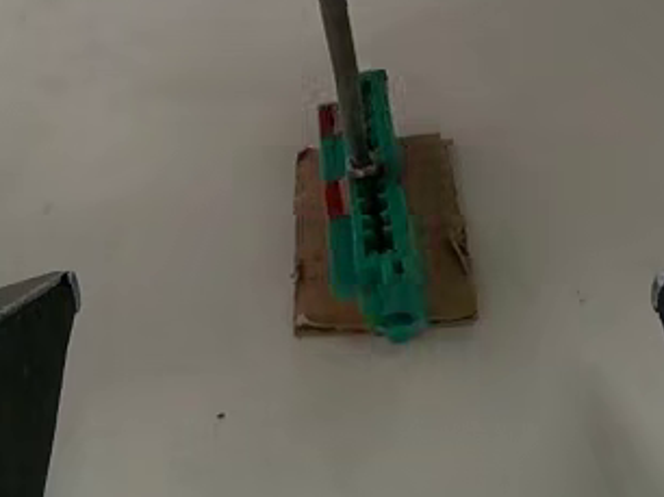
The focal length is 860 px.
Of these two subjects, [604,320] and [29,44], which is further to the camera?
[29,44]

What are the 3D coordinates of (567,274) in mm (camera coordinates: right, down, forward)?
(36, 4, 132)

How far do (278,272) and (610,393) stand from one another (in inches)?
2.13

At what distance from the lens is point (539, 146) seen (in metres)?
0.150

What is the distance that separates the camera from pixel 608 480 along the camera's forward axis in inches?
4.35

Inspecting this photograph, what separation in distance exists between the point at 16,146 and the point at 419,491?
10.7 centimetres

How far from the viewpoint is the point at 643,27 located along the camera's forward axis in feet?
0.556

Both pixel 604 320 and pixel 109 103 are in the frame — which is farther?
pixel 109 103

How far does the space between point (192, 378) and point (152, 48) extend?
0.087 m

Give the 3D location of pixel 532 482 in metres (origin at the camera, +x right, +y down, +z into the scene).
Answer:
(0.026, 0.030, 0.111)

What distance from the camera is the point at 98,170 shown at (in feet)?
0.528

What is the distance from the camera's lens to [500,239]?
138 millimetres

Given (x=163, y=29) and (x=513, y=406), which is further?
(x=163, y=29)

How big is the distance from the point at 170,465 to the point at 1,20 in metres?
0.131

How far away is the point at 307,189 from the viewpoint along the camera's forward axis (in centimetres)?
14.8

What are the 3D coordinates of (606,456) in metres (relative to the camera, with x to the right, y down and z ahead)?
(0.036, 0.027, 0.112)

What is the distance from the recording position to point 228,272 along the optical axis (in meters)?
0.140

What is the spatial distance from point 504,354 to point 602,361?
0.014m

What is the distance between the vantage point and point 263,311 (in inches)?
5.30

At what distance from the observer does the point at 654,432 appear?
0.114 metres
